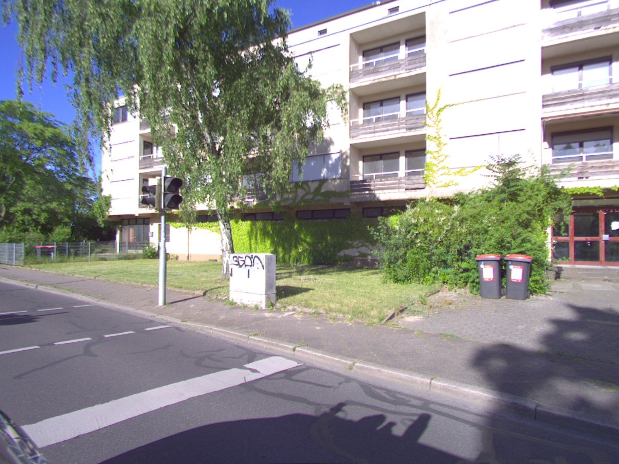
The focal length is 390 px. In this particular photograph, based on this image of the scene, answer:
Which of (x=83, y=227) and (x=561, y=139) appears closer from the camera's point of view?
(x=561, y=139)

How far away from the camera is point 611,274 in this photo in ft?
44.3

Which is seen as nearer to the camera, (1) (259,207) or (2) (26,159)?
(1) (259,207)

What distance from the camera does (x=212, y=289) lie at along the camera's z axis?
1091cm

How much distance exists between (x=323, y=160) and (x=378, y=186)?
3388 mm

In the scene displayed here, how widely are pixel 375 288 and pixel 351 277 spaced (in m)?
3.62

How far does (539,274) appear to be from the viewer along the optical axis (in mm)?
9726

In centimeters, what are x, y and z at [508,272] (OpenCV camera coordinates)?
(481, 94, 932)

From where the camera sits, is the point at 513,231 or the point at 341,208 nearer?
the point at 513,231

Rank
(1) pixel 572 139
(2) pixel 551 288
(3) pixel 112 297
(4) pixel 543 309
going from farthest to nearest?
(1) pixel 572 139, (3) pixel 112 297, (2) pixel 551 288, (4) pixel 543 309

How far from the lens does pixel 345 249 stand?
20885 millimetres

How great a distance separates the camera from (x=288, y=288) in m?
10.5

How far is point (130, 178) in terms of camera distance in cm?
2852

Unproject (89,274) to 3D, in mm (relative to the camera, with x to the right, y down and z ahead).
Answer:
(-9608, 1794, 16889)

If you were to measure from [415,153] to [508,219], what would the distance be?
971cm

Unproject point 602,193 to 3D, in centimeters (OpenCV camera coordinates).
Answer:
(1094, -139, 1437)

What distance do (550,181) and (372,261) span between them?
32.8ft

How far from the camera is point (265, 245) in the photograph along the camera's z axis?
23.6m

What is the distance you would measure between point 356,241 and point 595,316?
13466mm

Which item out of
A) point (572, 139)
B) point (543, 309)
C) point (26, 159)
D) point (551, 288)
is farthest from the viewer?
point (26, 159)

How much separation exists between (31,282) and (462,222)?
52.3 feet

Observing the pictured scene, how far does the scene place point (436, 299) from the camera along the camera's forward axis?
29.4 ft

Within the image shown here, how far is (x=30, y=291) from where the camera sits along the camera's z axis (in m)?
12.9
